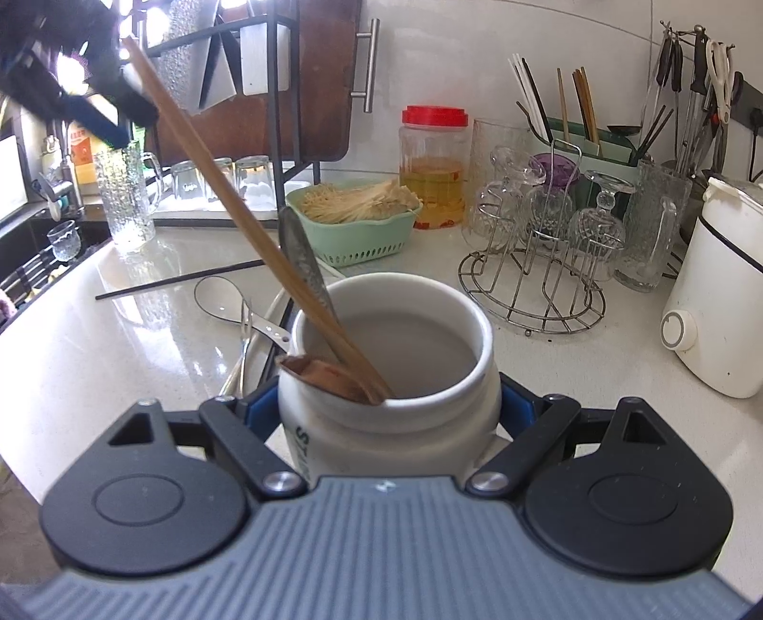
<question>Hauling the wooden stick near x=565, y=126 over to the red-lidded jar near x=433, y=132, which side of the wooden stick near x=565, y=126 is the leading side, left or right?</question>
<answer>Left.</answer>
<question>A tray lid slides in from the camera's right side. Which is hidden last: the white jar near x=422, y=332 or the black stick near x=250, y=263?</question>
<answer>The black stick.</answer>
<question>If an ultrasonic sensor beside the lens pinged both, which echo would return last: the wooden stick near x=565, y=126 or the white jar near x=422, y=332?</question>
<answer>The wooden stick.</answer>
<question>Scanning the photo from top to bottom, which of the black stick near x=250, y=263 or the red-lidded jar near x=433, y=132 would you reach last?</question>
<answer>The black stick.</answer>
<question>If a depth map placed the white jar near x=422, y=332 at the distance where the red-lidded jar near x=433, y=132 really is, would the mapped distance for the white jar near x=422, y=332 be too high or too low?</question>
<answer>Too high.</answer>
